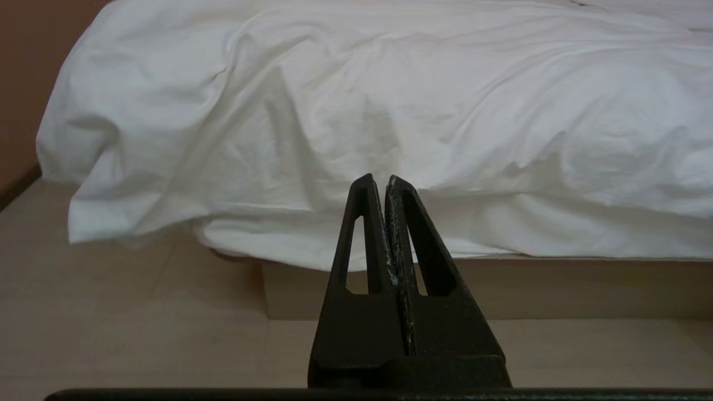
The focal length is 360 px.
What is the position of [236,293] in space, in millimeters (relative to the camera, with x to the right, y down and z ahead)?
(-313, 235, 919)

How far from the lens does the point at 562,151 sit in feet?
1.71

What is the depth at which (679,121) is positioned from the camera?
52.1 cm

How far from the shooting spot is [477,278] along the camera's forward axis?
2.683 feet

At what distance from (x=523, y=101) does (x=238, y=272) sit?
31.50 inches

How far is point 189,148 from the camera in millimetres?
489

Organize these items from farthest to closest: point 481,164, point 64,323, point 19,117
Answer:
point 19,117 > point 64,323 > point 481,164

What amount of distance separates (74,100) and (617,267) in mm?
1075

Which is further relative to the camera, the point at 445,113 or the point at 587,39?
the point at 587,39

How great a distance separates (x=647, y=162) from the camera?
537 millimetres

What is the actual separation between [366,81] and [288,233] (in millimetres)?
281

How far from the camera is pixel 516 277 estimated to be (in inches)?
32.72

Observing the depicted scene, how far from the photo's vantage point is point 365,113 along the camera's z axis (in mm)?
491

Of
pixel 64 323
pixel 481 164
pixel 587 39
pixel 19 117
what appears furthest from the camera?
pixel 19 117

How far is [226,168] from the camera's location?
1.784ft

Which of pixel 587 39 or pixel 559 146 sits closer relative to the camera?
pixel 559 146

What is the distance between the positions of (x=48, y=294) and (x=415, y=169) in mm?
974

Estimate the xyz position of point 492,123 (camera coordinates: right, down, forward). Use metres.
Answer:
(0.183, -0.108, 0.490)

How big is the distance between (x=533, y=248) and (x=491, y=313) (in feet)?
1.10

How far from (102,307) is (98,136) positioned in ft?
1.98

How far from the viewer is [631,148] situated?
527mm

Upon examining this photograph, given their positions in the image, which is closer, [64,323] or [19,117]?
[64,323]

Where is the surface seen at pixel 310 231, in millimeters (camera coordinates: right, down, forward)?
(-81, 49, 607)
